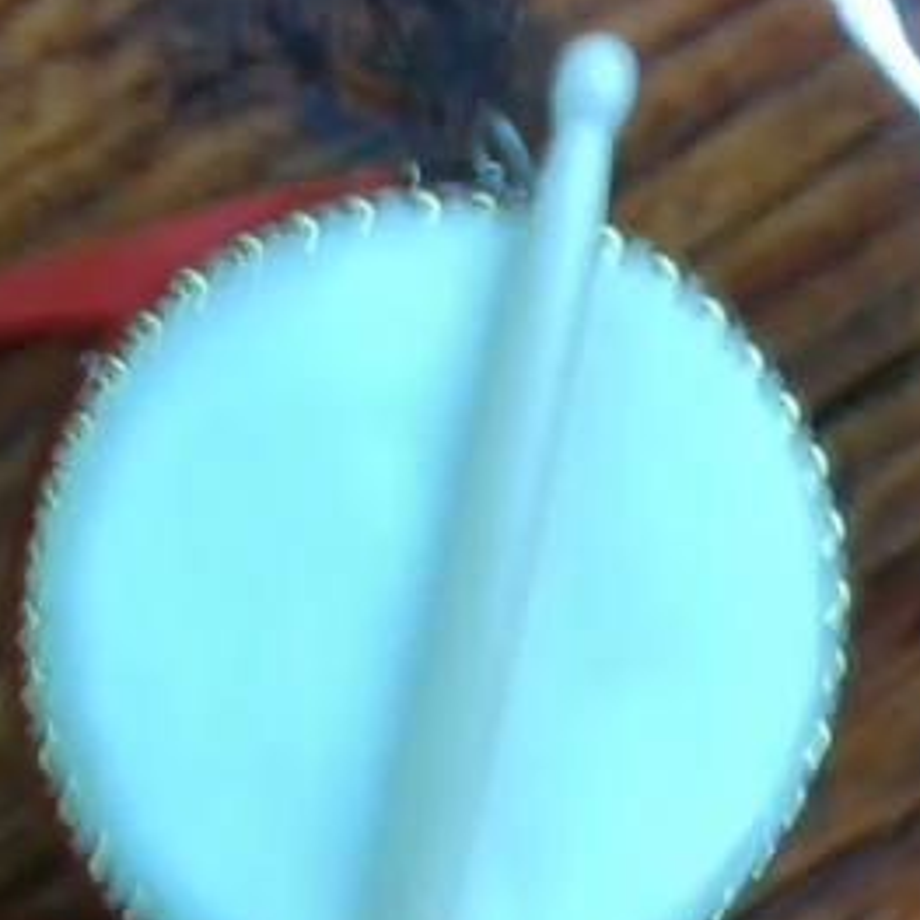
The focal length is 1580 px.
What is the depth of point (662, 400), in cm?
30.2
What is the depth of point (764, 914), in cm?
41.9
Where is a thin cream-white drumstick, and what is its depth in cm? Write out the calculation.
Location: (505, 515)
Opposite edges: (453, 501), (545, 523)
Size in pixels = √((545 − 453)² + (523 − 501)²) = 95 px
Real size ≈ 1.8 cm
Distance from the camera = focal length × real size ÷ size in pixels = 1580 × 1.8 ÷ 95 = 29.9 cm
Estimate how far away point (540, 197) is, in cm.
30.3
